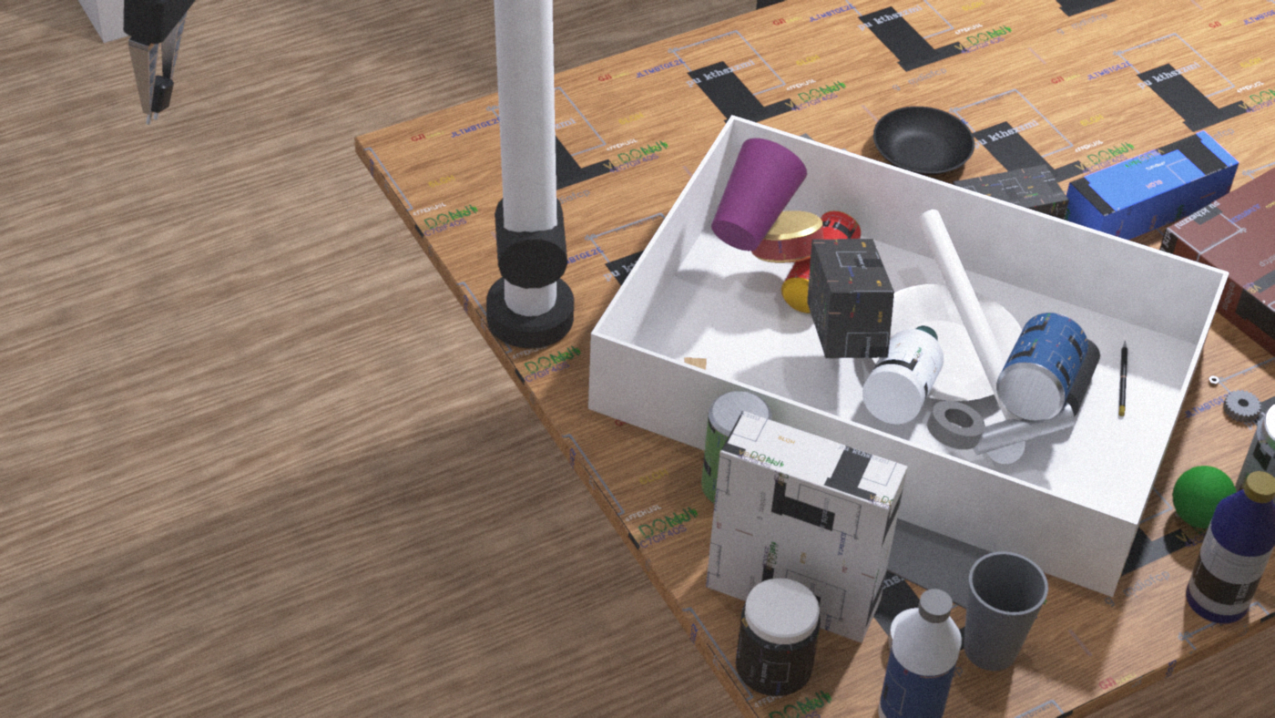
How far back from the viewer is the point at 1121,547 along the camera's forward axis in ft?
7.191

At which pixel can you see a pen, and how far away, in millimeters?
(1123, 380), 2447 millimeters

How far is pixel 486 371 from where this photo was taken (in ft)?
11.513

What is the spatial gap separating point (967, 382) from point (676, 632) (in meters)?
0.877

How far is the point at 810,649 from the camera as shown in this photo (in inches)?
82.75

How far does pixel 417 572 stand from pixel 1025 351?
1230mm

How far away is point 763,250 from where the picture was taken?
2.470 meters

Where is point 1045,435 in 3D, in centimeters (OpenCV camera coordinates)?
(45.1, 8.5, 239.4)

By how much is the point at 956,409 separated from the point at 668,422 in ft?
1.022

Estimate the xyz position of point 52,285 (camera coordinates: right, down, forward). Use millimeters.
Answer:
(-974, -122, 3601)

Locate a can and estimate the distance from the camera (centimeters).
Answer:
[790,238], 245.2 centimeters

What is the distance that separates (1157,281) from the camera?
2.461 metres

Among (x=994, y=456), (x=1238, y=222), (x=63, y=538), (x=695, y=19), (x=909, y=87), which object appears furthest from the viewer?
(x=695, y=19)

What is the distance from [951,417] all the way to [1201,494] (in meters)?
0.272

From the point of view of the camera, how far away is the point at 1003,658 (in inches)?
84.95

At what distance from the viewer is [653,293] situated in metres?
2.480

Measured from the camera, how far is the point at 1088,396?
243.7 cm

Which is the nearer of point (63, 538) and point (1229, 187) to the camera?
point (1229, 187)

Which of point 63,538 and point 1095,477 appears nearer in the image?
point 1095,477
